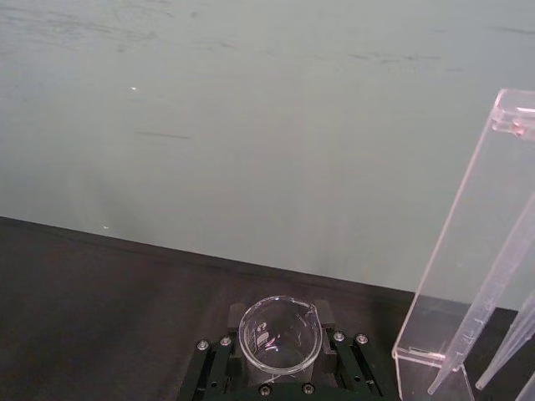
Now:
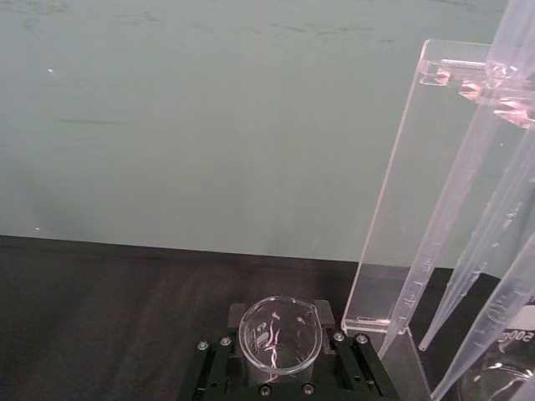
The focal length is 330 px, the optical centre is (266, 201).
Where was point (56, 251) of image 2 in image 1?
[131, 251]
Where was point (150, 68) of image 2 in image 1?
[219, 89]
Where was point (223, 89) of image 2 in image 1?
[285, 111]
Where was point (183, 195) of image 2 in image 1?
[237, 209]
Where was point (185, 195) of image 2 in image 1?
[239, 209]
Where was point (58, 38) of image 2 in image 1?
[142, 60]
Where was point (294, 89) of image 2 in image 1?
[355, 114]
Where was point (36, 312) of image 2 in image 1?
[114, 304]
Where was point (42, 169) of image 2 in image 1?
[115, 174]
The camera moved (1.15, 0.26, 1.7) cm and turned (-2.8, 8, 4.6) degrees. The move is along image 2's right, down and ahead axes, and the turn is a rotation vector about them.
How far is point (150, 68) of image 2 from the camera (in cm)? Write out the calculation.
In image 1: (219, 89)
Lens distortion: small
Without the rotation = (219, 89) rotated by (2.8, -8, -4.6) degrees = (159, 73)
Parallax in x = 159 - 150 = 9 px, too small to triangulate
Depth by eye ≈ 55.0 cm
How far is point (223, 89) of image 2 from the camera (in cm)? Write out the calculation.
In image 1: (285, 111)
Lens distortion: small
Without the rotation = (285, 111) rotated by (2.8, -8, -4.6) degrees = (231, 94)
Parallax in x = 231 - 223 = 8 px, too small to triangulate
Depth by eye ≈ 56.3 cm
